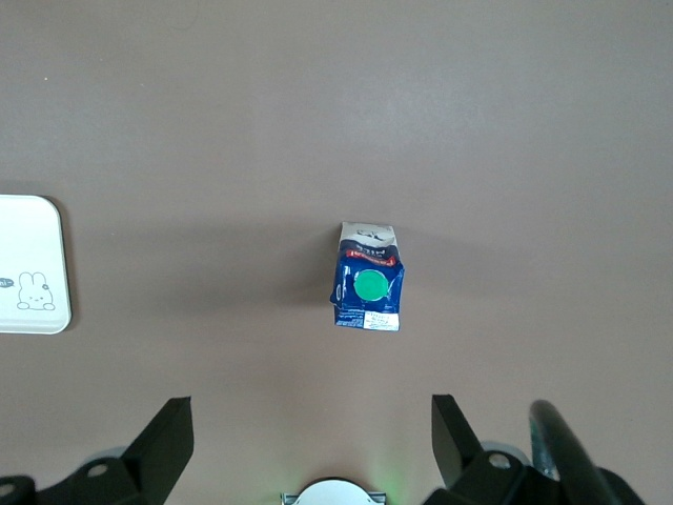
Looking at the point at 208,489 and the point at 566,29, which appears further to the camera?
the point at 208,489

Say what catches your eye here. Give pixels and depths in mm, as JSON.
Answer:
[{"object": "milk", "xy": [368, 287], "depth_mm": 420}]

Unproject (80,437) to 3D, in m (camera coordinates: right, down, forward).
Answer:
(-0.450, 0.318, 0.701)

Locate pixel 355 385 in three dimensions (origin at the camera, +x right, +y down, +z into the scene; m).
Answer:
(0.028, 0.216, 0.669)

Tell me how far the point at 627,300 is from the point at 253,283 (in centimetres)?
58.2

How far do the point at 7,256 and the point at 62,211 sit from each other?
0.373 ft

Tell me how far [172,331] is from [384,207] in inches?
15.33

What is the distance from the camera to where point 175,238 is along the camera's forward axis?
0.617 m

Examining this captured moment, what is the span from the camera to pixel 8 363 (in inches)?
26.36

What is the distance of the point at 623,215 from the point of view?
1.963 feet

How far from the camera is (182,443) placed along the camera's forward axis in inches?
5.51

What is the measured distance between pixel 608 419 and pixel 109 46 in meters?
0.961

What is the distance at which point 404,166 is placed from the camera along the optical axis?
588 millimetres

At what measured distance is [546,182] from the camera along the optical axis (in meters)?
0.589

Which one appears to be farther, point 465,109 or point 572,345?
point 572,345

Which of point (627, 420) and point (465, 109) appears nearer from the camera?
point (465, 109)

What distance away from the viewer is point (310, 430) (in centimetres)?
69.1

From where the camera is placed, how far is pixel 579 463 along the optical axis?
0.323 ft
